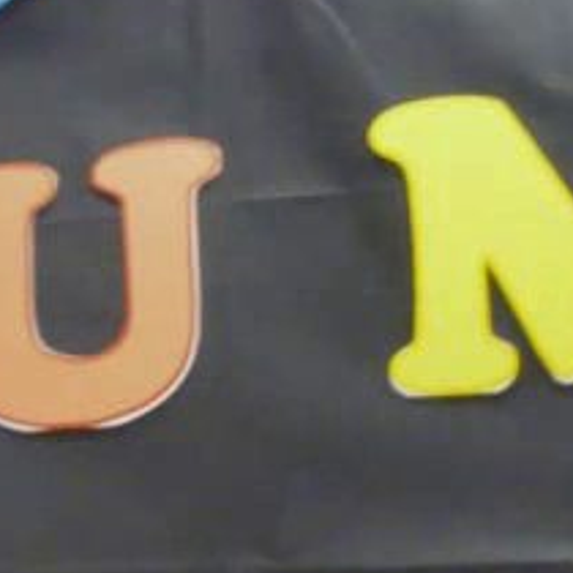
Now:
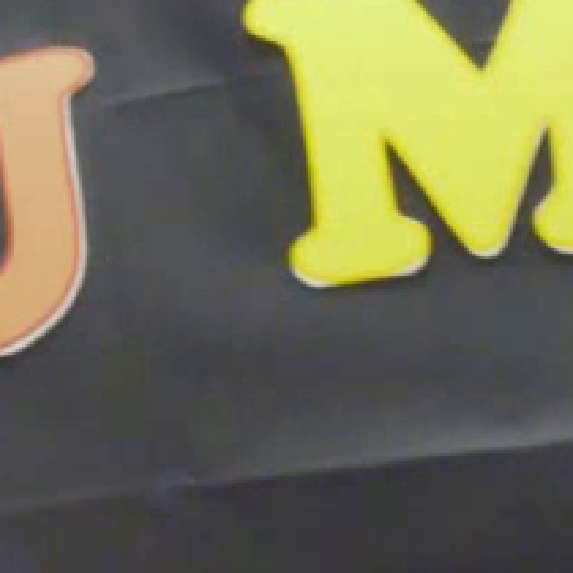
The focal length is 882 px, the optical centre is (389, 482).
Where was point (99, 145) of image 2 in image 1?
[221, 239]
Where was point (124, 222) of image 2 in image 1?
[237, 315]
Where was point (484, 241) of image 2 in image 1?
[567, 368]
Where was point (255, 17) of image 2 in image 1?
[378, 135]
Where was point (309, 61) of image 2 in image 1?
[424, 183]
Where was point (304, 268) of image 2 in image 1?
[399, 378]
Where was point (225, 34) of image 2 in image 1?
[349, 147]
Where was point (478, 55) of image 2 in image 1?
out of view
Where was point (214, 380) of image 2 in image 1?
[305, 472]
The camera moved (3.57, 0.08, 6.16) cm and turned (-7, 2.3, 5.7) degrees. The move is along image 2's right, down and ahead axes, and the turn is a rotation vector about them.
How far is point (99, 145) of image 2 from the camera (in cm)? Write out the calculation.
In image 1: (221, 239)
Lens distortion: too large to triangulate
Depth by eye ≈ 69.8 cm
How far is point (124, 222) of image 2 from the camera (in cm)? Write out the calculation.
In image 1: (237, 315)
Lens distortion: too large to triangulate
Depth by eye ≈ 72.4 cm
